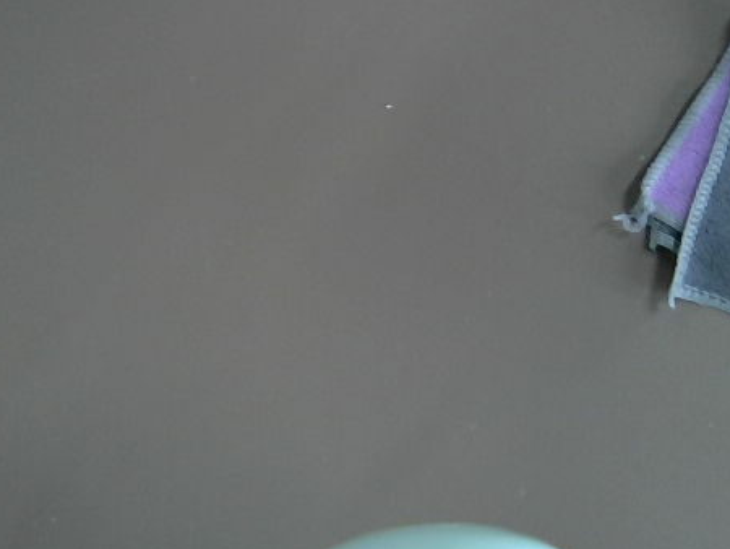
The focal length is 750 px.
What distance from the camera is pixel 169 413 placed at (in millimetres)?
356

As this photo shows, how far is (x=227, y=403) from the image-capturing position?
35.1cm

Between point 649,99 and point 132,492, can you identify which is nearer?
point 649,99

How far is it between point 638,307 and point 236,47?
0.728 ft

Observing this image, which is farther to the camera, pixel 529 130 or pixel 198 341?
pixel 198 341

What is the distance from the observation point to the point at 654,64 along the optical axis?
322 millimetres

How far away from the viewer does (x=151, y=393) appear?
359 millimetres

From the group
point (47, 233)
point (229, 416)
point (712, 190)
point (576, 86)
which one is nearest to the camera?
point (712, 190)

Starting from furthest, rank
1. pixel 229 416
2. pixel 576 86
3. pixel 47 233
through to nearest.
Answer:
pixel 47 233 > pixel 229 416 > pixel 576 86

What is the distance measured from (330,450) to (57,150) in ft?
0.661

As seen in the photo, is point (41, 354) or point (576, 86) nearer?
point (576, 86)

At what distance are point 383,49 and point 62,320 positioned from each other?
0.667 ft

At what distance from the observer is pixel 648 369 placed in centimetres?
31.6

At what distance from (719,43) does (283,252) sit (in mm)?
213

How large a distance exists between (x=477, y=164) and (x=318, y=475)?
0.513 feet

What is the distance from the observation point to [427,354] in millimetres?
334

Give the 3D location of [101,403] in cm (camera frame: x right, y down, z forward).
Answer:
(-12.6, 6.2, 36.3)

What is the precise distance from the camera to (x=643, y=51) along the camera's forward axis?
0.323 meters

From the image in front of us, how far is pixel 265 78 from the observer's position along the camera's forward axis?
357 millimetres

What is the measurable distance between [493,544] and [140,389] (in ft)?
0.873

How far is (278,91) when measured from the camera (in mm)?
356

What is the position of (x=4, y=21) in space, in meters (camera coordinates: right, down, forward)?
(-0.188, -0.132, 0.388)

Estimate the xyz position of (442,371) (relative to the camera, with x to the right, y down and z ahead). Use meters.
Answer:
(0.034, 0.043, 0.333)
